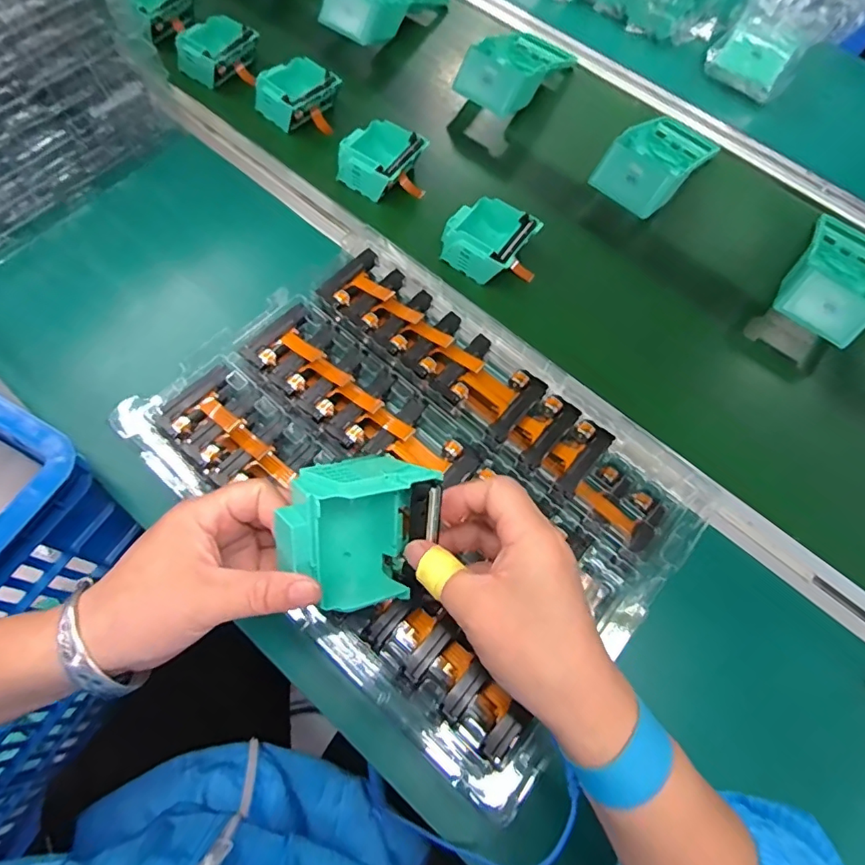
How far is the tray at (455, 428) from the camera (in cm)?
39.7
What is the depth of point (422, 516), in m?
0.270
